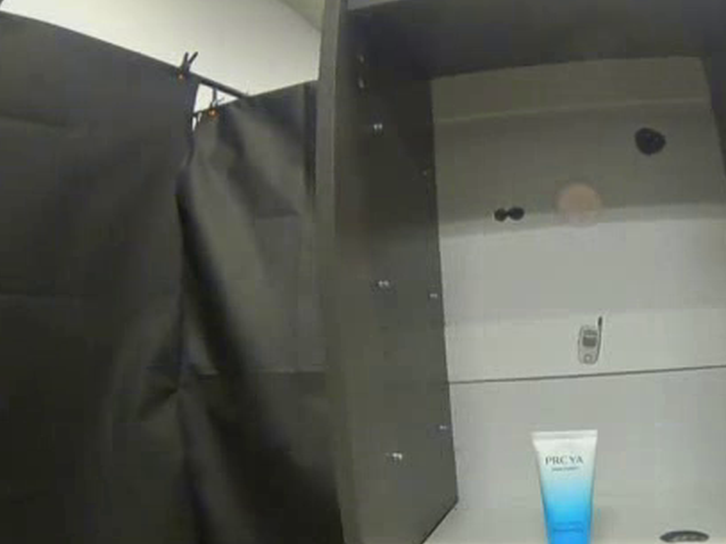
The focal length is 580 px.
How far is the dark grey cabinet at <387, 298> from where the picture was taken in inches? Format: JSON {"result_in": 19.7}
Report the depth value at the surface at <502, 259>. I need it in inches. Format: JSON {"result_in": 25.9}
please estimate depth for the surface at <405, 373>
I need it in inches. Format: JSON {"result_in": 20.3}
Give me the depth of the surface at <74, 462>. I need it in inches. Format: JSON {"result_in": 35.0}
